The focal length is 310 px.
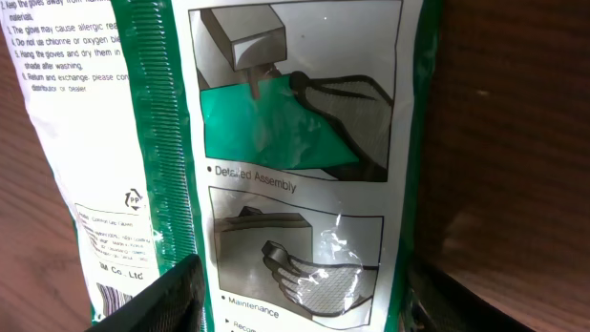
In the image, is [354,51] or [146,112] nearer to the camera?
[354,51]

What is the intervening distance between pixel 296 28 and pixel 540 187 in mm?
69

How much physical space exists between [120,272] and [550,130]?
5.60 inches

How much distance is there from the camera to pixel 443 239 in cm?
8.8

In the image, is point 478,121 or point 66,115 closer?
point 478,121

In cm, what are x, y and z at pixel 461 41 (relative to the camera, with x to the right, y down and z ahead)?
(3.8, -2.8, 6.9)

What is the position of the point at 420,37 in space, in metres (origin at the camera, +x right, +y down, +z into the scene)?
(0.025, -0.025, 0.061)

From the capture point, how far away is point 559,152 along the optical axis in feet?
0.233

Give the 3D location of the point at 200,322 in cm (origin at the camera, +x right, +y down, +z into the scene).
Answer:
(-2.7, 4.5, 8.8)

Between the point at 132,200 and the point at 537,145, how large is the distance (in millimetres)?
116

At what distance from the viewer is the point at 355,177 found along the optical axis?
73 mm

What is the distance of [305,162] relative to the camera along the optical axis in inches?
2.95

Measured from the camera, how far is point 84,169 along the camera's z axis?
0.106m

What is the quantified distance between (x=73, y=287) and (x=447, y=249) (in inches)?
7.30

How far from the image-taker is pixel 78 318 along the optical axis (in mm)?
177

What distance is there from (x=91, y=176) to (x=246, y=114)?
2.66 inches

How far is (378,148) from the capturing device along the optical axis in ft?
0.227

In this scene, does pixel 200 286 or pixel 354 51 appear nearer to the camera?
pixel 354 51

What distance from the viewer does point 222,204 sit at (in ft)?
0.294

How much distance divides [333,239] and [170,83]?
0.195ft

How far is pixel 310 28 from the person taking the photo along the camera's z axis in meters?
0.063
